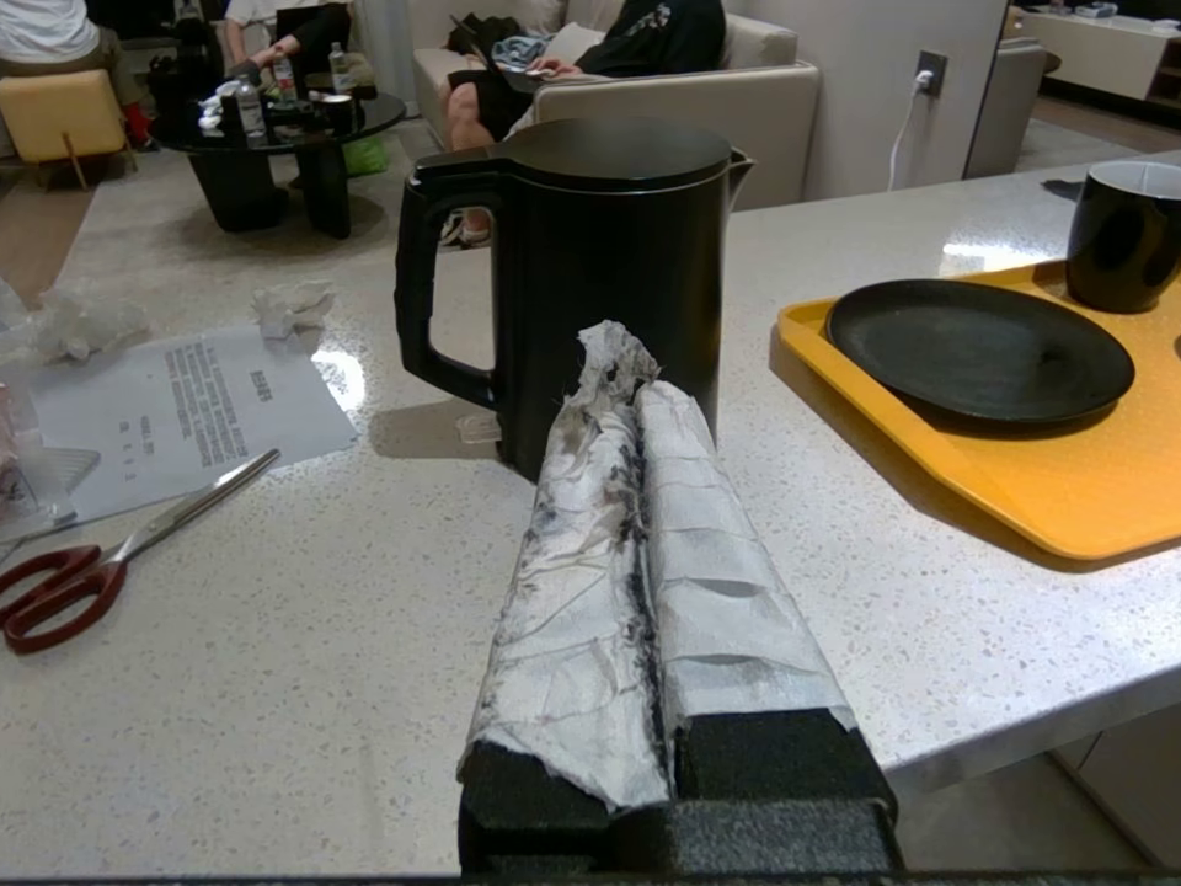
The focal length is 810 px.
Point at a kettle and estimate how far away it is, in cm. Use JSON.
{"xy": [602, 272], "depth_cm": 39.6}
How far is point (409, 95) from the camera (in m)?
3.873
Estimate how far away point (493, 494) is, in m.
0.479
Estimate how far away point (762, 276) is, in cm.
71.5
